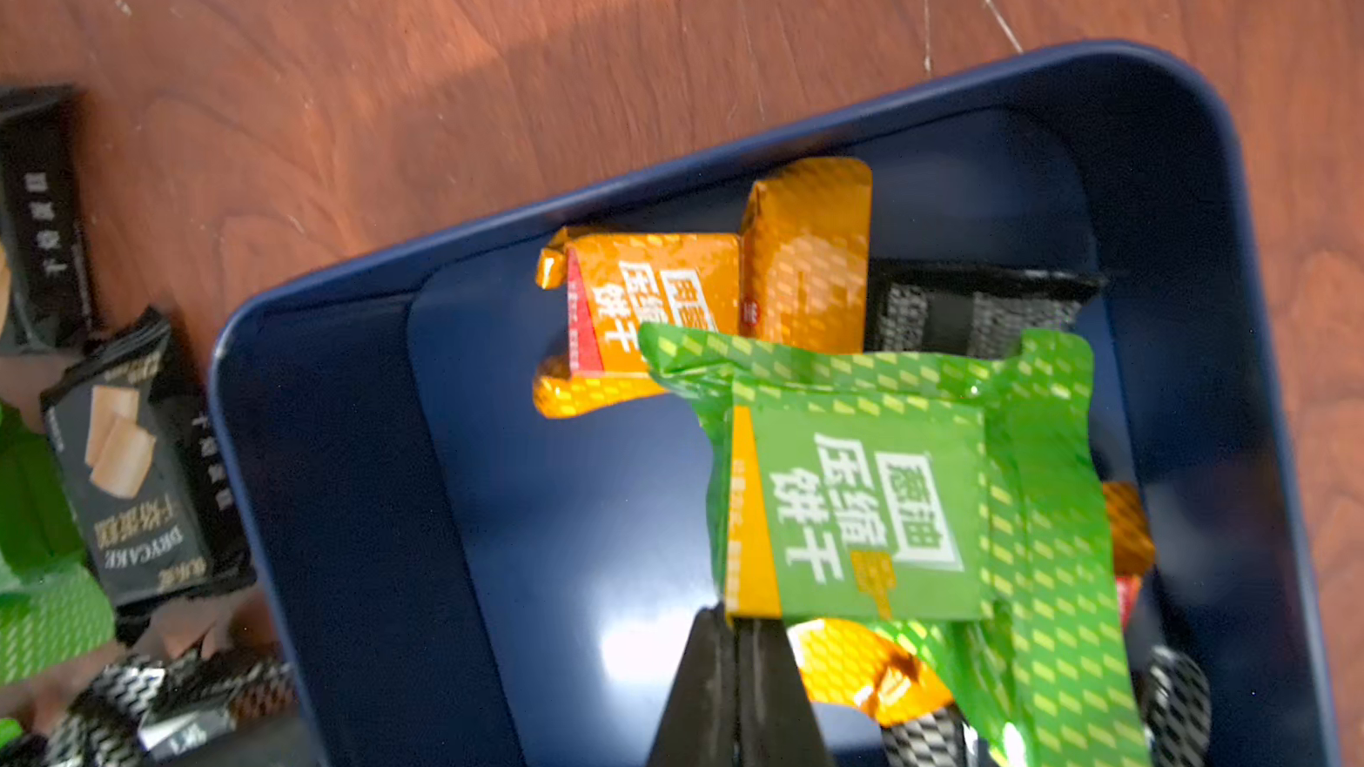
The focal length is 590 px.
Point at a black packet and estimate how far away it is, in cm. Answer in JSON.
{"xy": [144, 478], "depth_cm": 17.6}
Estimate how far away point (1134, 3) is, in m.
0.140
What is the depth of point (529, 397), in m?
0.168
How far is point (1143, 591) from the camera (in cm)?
15.1
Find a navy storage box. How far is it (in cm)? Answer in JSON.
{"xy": [481, 543], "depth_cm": 17.5}
